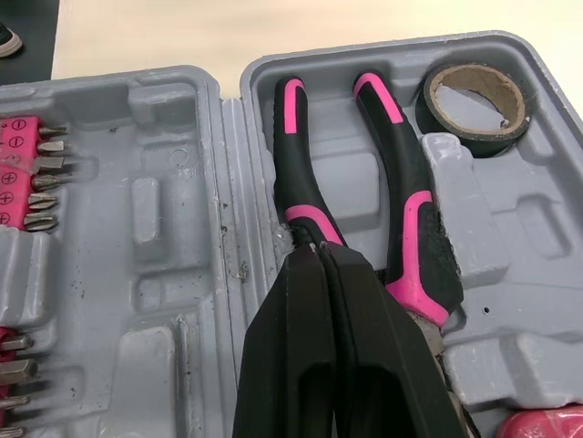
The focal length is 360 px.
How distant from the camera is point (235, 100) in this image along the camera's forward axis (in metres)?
0.13

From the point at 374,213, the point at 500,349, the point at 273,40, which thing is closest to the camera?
the point at 500,349

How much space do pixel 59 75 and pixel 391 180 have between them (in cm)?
15.2

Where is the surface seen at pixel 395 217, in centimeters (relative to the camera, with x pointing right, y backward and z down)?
(3.4, -11.6, -0.1)

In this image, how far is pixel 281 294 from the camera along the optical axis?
0.07m

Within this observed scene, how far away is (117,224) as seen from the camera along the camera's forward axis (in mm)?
124

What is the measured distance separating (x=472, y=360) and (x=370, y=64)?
0.371ft

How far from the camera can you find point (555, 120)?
0.430 ft

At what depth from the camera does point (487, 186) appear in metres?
0.13

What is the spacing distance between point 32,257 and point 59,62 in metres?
0.10

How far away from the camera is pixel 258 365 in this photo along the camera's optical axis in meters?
0.06

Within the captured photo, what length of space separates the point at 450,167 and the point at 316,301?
0.271 ft

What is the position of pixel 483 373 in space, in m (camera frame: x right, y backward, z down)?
(0.054, -0.100, 0.043)

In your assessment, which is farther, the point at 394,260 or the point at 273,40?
the point at 273,40

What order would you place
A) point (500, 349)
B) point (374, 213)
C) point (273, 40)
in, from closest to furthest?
point (500, 349)
point (374, 213)
point (273, 40)

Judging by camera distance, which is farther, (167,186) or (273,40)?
(273,40)

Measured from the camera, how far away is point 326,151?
13.8 centimetres

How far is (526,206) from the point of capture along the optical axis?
0.13 meters

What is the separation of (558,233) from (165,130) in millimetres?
150

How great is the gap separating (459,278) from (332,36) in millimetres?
131

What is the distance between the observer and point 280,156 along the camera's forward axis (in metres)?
0.12

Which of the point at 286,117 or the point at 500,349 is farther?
the point at 286,117

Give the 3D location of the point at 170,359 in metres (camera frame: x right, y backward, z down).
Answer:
(-0.033, -0.097, 0.038)
